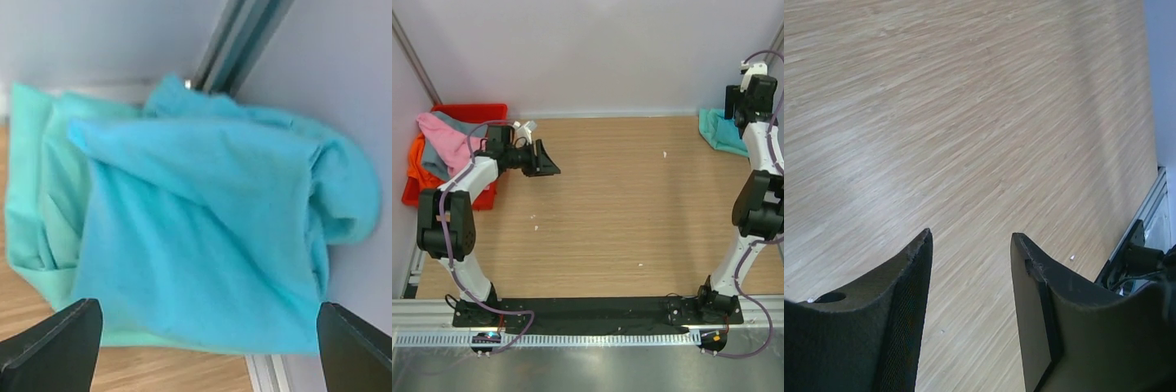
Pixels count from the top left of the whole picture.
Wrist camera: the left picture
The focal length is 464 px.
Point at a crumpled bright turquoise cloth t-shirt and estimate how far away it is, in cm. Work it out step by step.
Position in the image: (201, 230)
Endpoints: (5, 206), (375, 222)
Apparent span = √((375 - 5)² + (222 - 206)²) = 370 px
Actual span ≈ 25.3 cm
Distance from the camera = focal length × actual span / apparent span = 464 × 25.3 / 370 = 31.7 cm
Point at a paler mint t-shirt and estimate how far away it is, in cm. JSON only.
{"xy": [33, 242], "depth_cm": 32.4}
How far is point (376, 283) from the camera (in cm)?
28.0
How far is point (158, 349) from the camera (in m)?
0.350
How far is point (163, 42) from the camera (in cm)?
36.7
